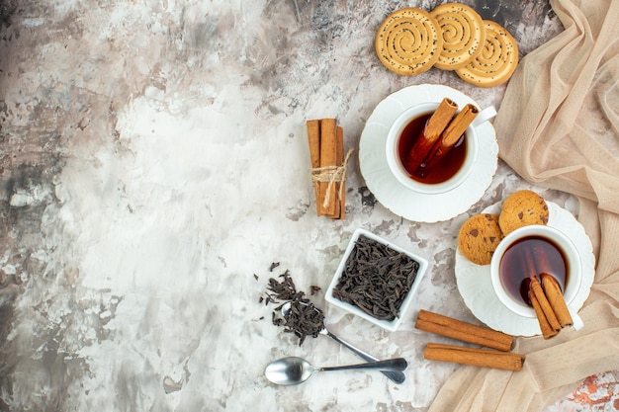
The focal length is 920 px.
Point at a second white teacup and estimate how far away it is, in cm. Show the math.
Position in the image: (539, 258)
Opposite edges: (490, 268), (580, 266)
Span in pixels = √((580 − 490)² + (268 − 266)²) = 90 px
Real span ≈ 8.4 cm
Distance from the camera = focal length × real span / span in pixels = 920 × 8.4 / 90 = 85.9 cm
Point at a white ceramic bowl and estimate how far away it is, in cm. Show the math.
Position in the image: (355, 308)
Opposite edges: (333, 277), (418, 287)
Span in pixels = √((418 − 333)² + (287 − 277)²) = 86 px
Real span ≈ 8.3 cm
Distance from the camera = focal length × real span / span in pixels = 920 × 8.3 / 86 = 88.8 cm
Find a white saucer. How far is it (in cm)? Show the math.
Position in the image: (401, 193)
Opposite edges: (371, 115), (472, 205)
Span in pixels = √((472 − 371)² + (205 − 115)²) = 135 px
Real span ≈ 13.2 cm
Distance from the camera = focal length × real span / span in pixels = 920 × 13.2 / 135 = 90.0 cm
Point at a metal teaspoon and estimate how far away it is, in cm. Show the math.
Position in the image: (306, 369)
Opposite edges: (264, 372), (407, 364)
Span in pixels = √((407 − 264)² + (372 − 364)²) = 143 px
Real span ≈ 14.4 cm
Distance from the camera = focal length × real span / span in pixels = 920 × 14.4 / 143 = 92.6 cm
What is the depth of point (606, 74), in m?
0.93
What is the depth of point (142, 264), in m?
0.96
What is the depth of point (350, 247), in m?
0.91
